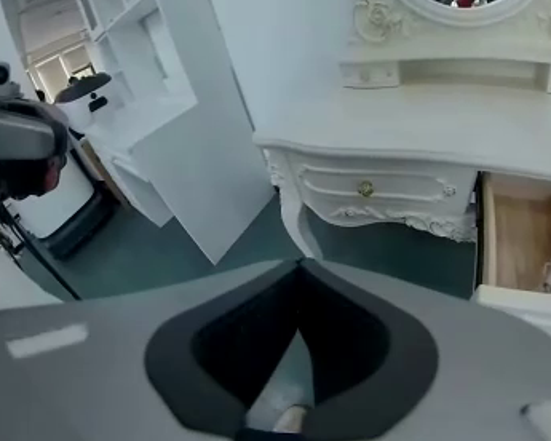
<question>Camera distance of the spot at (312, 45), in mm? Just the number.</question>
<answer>710</answer>
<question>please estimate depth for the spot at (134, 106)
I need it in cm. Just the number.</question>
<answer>139.6</answer>
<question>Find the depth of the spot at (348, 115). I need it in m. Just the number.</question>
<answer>0.507</answer>
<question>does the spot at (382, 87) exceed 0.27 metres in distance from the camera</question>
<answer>Yes.</answer>
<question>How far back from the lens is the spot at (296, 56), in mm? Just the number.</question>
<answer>788</answer>
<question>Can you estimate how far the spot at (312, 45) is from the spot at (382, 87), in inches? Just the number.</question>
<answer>14.1</answer>
